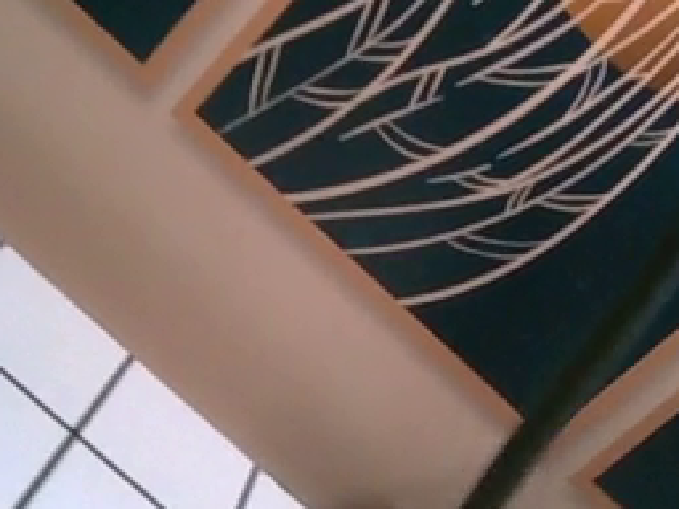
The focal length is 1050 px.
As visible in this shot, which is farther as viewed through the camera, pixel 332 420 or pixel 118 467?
pixel 332 420

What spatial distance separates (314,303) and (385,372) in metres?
0.065

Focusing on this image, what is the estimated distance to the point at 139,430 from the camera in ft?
1.885

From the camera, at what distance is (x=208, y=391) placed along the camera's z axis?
70.3cm

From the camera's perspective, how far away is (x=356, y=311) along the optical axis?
67.3 cm

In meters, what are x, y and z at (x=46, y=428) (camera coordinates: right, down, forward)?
(-0.147, 0.087, 0.523)

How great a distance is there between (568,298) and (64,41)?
1.142 feet

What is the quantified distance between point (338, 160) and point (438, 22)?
0.336 feet

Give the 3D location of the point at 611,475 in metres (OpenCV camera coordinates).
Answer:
(0.178, 0.145, 0.687)

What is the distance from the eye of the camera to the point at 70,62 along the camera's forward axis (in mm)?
646

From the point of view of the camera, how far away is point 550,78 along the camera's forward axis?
24.01 inches

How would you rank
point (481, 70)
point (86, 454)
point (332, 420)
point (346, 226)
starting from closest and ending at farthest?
1. point (86, 454)
2. point (481, 70)
3. point (346, 226)
4. point (332, 420)

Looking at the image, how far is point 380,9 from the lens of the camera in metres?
0.611

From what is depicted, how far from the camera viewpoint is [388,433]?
0.697 meters

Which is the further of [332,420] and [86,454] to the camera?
[332,420]

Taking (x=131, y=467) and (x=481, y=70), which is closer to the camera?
(x=131, y=467)

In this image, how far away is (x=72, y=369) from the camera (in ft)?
1.869

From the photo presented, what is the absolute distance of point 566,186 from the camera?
629 mm

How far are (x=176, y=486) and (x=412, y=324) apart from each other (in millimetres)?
190

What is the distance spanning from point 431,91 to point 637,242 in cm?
15.5

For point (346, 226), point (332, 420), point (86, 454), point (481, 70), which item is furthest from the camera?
point (332, 420)

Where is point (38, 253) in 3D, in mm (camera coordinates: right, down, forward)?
(-197, -1, 687)

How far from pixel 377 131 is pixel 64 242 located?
21.8 cm
